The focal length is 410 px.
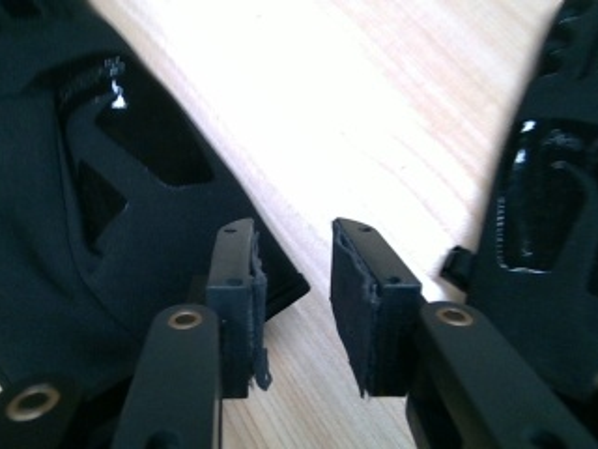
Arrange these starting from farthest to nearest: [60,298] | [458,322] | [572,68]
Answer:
[572,68] > [60,298] > [458,322]

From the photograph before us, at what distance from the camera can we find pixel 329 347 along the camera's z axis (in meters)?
0.144

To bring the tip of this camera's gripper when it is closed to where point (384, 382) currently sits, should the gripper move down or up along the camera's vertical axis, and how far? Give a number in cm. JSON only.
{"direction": "down", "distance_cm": 2.2}

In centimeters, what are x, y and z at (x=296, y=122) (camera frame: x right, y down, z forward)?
(-0.2, -4.1, 16.6)

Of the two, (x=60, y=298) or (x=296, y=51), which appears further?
(x=296, y=51)

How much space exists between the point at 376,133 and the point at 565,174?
0.239ft

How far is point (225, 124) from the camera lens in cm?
16.0

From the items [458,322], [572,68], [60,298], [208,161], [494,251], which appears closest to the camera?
[458,322]

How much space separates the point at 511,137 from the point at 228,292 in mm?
151

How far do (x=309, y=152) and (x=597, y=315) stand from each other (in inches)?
4.57

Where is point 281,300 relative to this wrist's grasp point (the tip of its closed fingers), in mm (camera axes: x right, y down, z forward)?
(-4, 16, 20)

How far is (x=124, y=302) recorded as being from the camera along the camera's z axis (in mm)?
99

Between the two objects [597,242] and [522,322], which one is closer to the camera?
[522,322]

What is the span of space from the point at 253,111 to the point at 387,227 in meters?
0.071

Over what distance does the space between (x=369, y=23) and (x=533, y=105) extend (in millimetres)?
78

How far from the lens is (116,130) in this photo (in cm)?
13.3

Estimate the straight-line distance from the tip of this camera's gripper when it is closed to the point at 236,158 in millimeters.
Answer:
61

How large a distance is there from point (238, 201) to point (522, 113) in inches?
5.10

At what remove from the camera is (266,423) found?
0.133 meters

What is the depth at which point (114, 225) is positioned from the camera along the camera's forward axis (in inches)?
4.83

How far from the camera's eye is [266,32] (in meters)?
0.175

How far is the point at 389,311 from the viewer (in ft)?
0.252

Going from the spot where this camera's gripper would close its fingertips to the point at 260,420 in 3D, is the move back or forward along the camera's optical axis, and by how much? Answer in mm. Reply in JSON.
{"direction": "forward", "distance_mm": 21}

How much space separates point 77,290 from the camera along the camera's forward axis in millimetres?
98

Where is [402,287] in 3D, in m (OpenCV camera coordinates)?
(0.019, 0.011, 0.076)

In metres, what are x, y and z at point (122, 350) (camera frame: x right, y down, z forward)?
(-0.043, 0.031, 0.094)

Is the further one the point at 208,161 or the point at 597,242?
the point at 597,242
